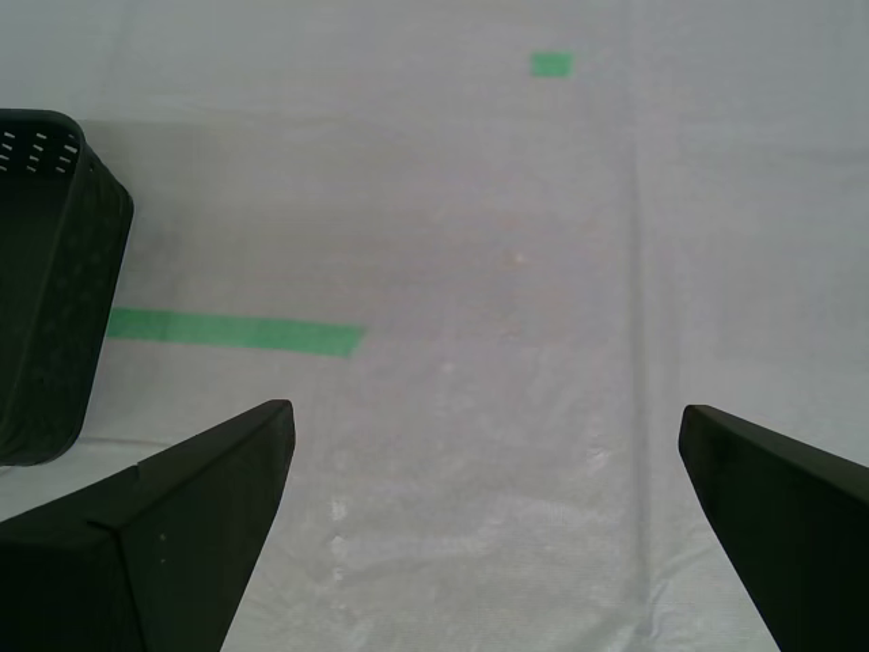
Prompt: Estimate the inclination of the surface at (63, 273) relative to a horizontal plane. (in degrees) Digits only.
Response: 84

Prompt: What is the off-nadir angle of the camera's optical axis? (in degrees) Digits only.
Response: 17

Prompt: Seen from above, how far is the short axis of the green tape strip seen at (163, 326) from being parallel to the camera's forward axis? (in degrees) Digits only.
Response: 5

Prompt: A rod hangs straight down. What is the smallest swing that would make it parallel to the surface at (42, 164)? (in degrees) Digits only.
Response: 8

